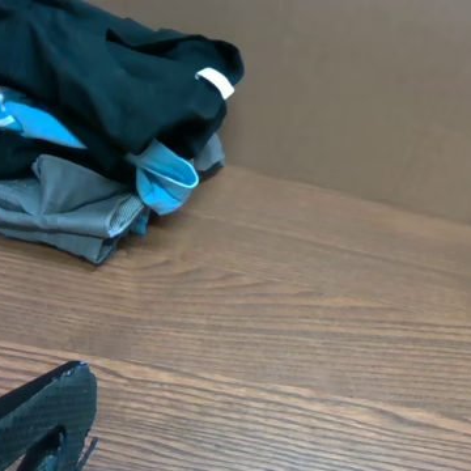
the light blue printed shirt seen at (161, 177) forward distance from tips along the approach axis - 26.7 centimetres
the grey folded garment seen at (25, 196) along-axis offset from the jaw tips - 24.0 centimetres
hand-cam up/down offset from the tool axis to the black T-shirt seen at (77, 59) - Up by 5.3 centimetres
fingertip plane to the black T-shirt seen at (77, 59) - 26.0 centimetres
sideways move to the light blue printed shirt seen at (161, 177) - Left by 11.5 centimetres
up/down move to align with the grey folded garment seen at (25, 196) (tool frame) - Down by 4.6 centimetres
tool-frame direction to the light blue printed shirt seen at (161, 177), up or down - Down
